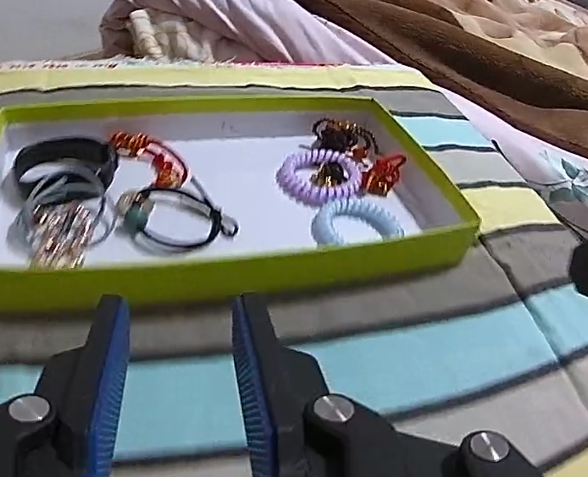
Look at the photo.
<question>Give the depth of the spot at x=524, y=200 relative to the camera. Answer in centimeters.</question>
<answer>I'd say 38 centimeters.</answer>
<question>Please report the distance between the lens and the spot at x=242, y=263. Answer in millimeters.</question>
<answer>I'd say 243 millimeters.</answer>
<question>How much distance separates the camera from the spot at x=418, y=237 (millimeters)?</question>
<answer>About 280 millimeters from the camera.</answer>
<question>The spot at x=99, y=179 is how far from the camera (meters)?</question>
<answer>It's roughly 0.28 meters from the lens.</answer>
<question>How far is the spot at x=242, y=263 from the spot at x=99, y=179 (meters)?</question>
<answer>The distance is about 0.11 meters.</answer>
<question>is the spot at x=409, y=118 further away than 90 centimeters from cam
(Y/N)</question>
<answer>N.</answer>
